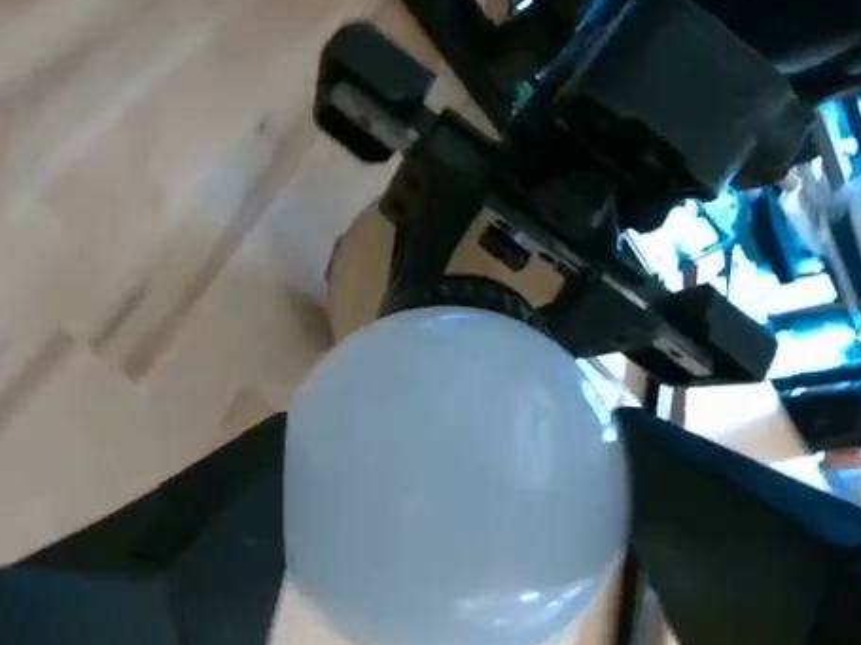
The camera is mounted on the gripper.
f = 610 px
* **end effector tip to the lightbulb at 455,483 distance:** 3 cm.
